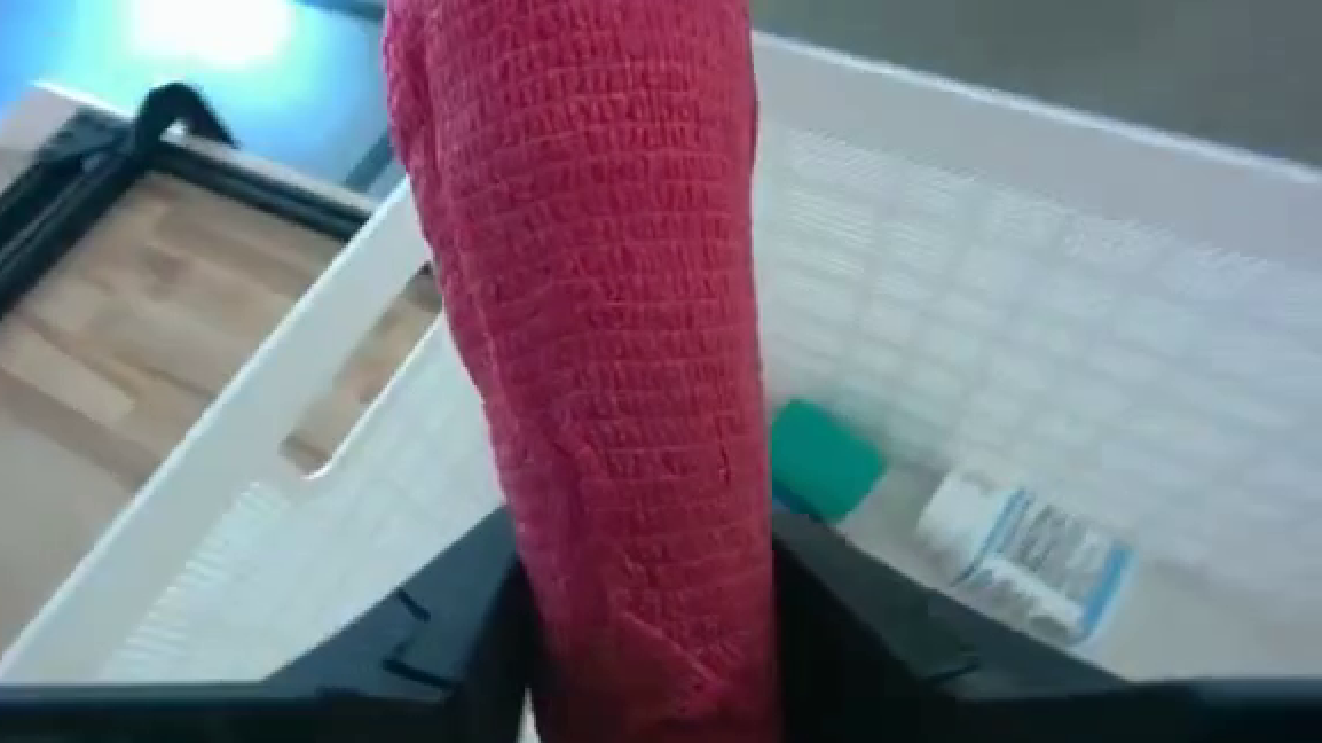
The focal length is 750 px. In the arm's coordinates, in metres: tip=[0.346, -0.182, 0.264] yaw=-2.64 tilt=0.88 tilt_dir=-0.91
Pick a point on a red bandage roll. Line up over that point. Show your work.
Red bandage roll: at (601, 345)
Spot straight below the gripper: (660, 542)
Error right in the picture ≈ 0.000 m
Error up in the picture ≈ 0.004 m
Picture right, in the arm's axes = (cos(yaw), sin(yaw)) = (cos(-2.64), sin(-2.64)) = (-0.877, -0.481)
Picture up, in the arm's axes = (-sin(yaw), cos(yaw)) = (0.481, -0.877)
Move = error right * picture right + error up * picture up = 0.000 * (-0.877, -0.481) + 0.004 * (0.481, -0.877) = (0.002, -0.004) m
New position = tip + move = (0.346, -0.182) + (0.002, -0.004) = (0.348, -0.186) m
Distance to move = sqrt(0.002^2 + (-0.004)^2) = 0.004 m
Lined up before moving (within 0.02 m)? 0.004 < 0.02, so yes
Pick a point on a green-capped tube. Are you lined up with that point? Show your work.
Green-capped tube: at (823, 459)
Spot straight below the gripper: (660, 542)
Error right in the picture ≈ 0.056 m
Error up in the picture ≈ 0.106 m
Picture right, in the arm's axes = (cos(yaw), sin(yaw)) = (cos(-2.64), sin(-2.64)) = (-0.877, -0.481)
Picture up, in the arm's axes = (-sin(yaw), cos(yaw)) = (0.481, -0.877)
Move = error right * picture right + error up * picture up = 0.056 * (-0.877, -0.481) + 0.106 * (0.481, -0.877) = (0.002, -0.120) m
New position = tip + move = (0.346, -0.182) + (0.002, -0.120) = (0.348, -0.302) m
Distance to move = sqrt(0.002^2 + (-0.120)^2) = 0.120 m
Lined up (within 0.02 m)? 0.120 >= 0.02, so no
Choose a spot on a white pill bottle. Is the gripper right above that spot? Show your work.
White pill bottle: at (1020, 551)
Spot straight below the gripper: (660, 542)
Error right in the picture ≈ 0.128 m
Error up in the picture ≈ 0.062 m
Picture right, in the arm's axes = (cos(yaw), sin(yaw)) = (cos(-2.64), sin(-2.64)) = (-0.877, -0.481)
Picture up, in the arm's axes = (-sin(yaw), cos(yaw)) = (0.481, -0.877)
Move = error right * picture right + error up * picture up = 0.128 * (-0.877, -0.481) + 0.062 * (0.481, -0.877) = (-0.082, -0.116) m
New position = tip + move = (0.346, -0.182) + (-0.082, -0.116) = (0.264, -0.298) m
Distance to move = sqrt((-0.082)^2 + (-0.116)^2) = 0.142 m
Lined up (within 0.02 m)? 0.142 >= 0.02, so no
